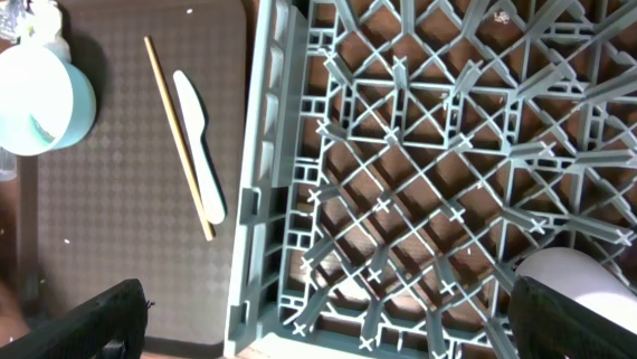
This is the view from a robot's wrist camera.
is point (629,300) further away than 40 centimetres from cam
No
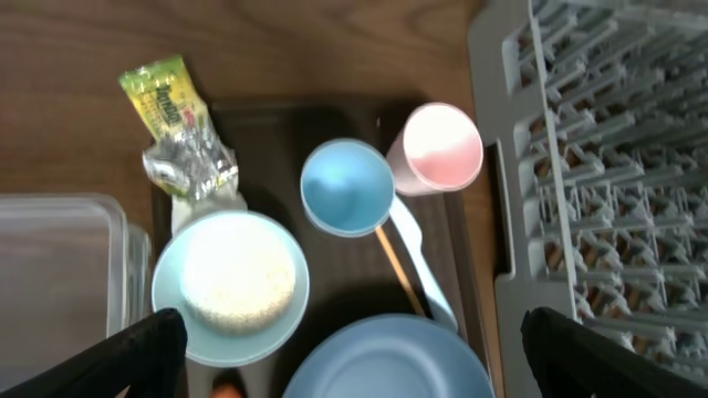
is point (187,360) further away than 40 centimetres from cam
No
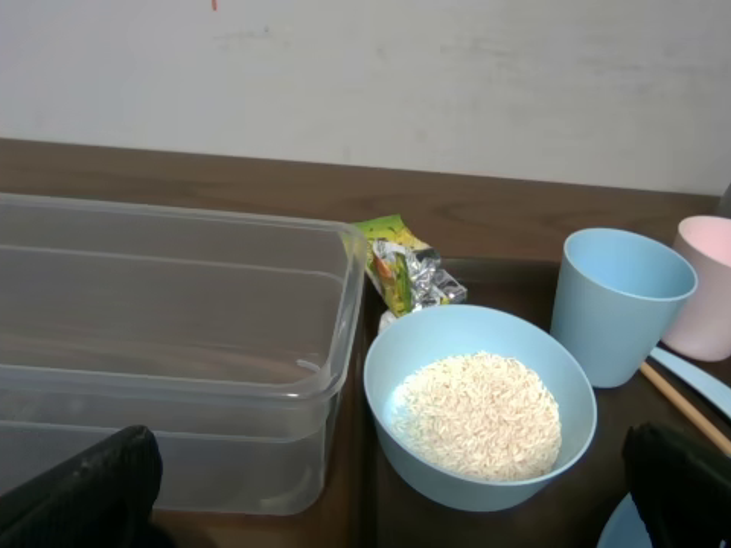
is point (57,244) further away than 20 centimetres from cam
Yes
